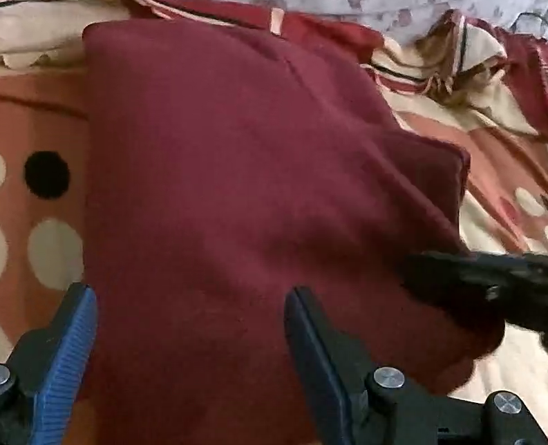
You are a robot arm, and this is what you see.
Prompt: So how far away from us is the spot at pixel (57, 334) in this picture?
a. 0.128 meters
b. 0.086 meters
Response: b

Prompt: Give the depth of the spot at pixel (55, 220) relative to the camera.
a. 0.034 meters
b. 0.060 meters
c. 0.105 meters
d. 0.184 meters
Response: d

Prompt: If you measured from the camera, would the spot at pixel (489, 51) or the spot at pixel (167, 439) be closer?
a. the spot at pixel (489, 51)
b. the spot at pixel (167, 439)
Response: b

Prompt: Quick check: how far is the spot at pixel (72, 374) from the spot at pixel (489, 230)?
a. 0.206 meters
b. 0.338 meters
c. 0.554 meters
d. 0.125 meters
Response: b

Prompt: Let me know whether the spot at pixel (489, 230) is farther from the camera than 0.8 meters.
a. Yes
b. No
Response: b

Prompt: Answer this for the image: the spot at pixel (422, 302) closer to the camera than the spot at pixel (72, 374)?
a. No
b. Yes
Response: a

